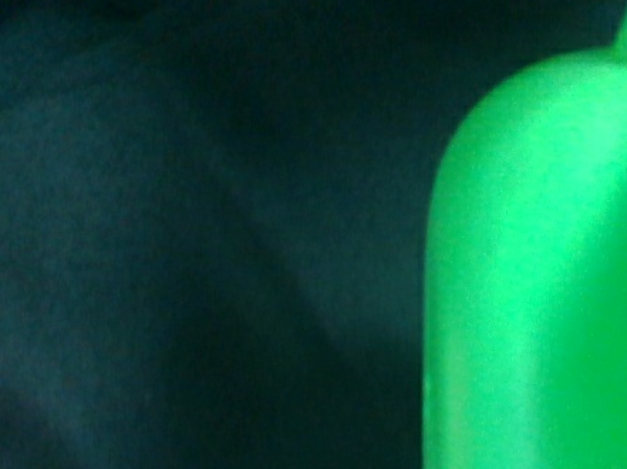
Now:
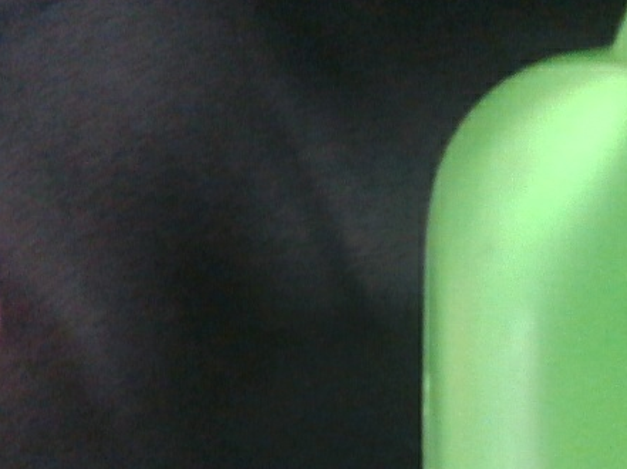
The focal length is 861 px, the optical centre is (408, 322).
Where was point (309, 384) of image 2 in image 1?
[294, 441]
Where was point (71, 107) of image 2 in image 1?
[26, 211]
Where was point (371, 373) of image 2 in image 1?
[354, 420]
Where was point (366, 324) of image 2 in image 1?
[340, 373]
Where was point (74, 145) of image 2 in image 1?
[34, 247]
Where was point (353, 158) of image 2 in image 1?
[302, 213]
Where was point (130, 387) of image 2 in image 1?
out of view
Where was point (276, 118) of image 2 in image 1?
[222, 187]
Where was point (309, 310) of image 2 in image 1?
[283, 368]
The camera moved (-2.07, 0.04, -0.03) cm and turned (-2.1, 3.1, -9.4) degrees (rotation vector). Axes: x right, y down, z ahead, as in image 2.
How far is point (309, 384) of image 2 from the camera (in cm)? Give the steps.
Same point in image 1: (294, 441)
Lens distortion: small
Corrected for the turn = (294, 441) rotated by (2.1, -3.1, 9.4) degrees = (231, 386)
Shift in x = 231 - 309 = -78 px
Pixels from centre = 231 - 408 = -177 px
Depth = (focal length × move right - pixels from centre × move ahead) / shift = (861 × (-2.07) - (-177) × (-0.03)) / (-78) = (-1782.27 - 5.31) / (-78) = -1787.58 / (-78) = 22.9 cm
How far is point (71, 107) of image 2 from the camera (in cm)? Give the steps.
Same point in image 1: (26, 211)
Lens distortion: small
Corrected for the turn = (26, 211) rotated by (2.1, -3.1, 9.4) degrees = (-7, 109)
Shift in x = -7 - 71 = -78 px
Pixels from centre = -7 - 408 = -415 px
Depth = (focal length × move right - pixels from centre × move ahead) / shift = (861 × (-2.07) - (-415) × (-0.03)) / (-78) = (-1782.27 - 12.45) / (-78) = -1794.72 / (-78) = 23.0 cm
